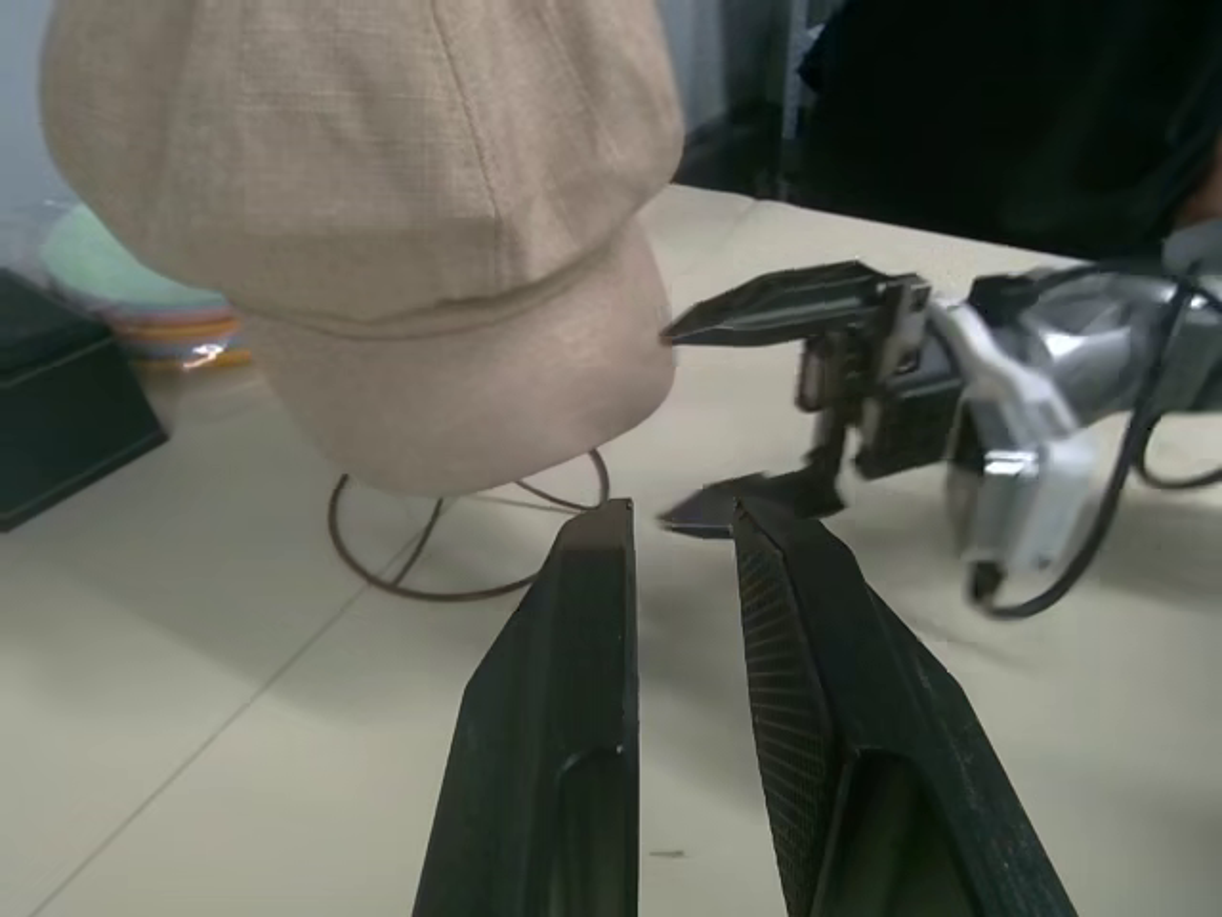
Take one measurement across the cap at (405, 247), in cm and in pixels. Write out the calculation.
Physical span ≈ 18.0 cm
Opposite edges: (128, 247), (650, 247)
Span in the image = 650 - 128 = 522 px
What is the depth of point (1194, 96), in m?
0.801
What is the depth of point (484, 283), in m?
0.228
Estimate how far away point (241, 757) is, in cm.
31.6
